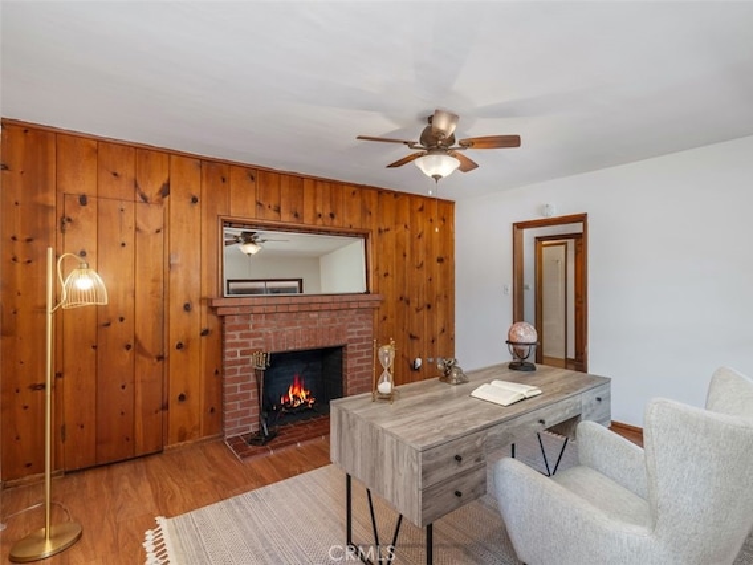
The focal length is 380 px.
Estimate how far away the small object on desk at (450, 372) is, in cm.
221.6
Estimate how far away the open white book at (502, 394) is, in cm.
195.3
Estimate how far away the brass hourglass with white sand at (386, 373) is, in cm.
190.4
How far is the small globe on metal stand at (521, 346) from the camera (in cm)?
244.7
